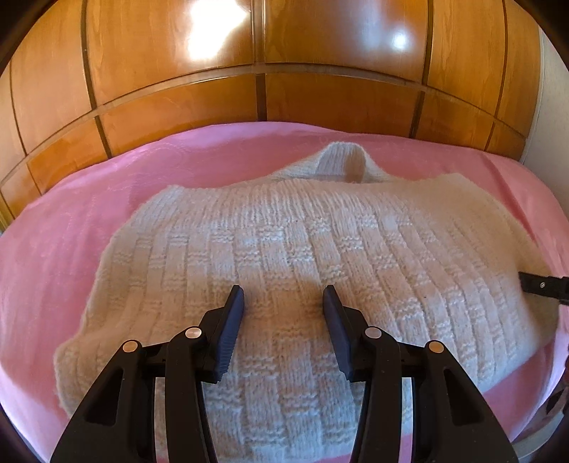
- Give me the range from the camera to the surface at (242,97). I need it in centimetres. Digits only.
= 38.1
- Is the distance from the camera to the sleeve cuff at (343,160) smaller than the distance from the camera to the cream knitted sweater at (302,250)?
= No.
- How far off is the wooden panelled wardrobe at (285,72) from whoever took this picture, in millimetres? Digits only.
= 333
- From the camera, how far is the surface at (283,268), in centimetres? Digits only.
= 13.4
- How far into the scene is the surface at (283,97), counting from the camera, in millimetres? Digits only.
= 372
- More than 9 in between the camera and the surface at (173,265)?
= No.
